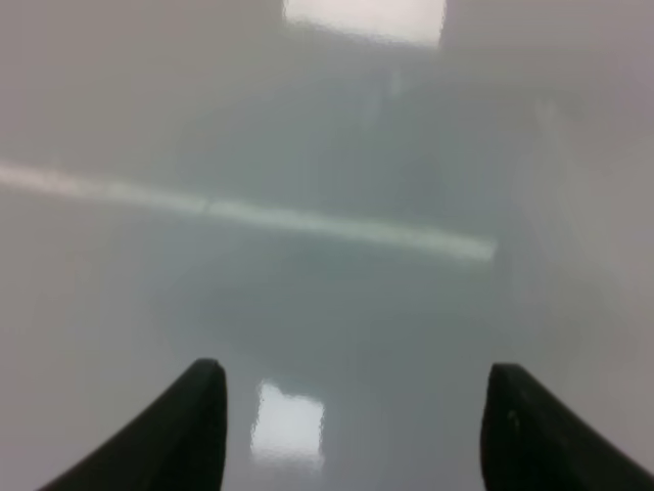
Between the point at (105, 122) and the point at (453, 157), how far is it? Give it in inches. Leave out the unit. 5.6
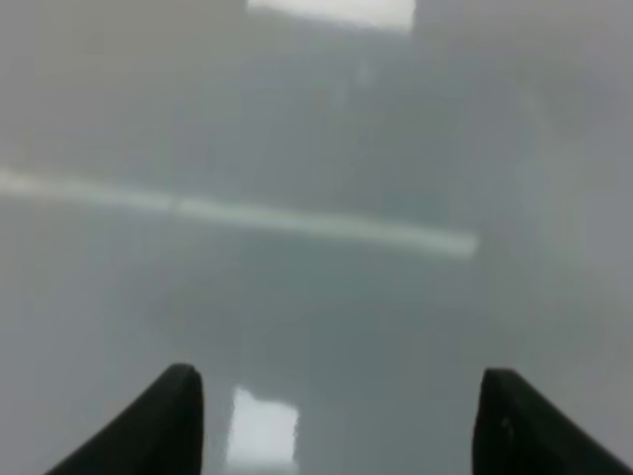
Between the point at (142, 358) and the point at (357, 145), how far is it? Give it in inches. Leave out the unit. 4.5
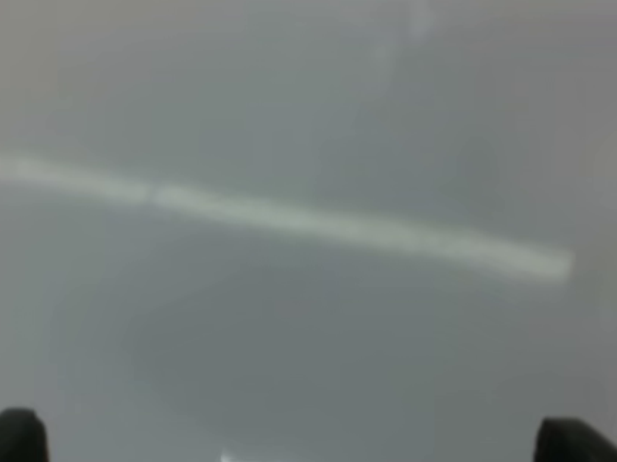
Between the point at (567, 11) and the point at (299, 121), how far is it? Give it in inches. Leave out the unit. 3.1
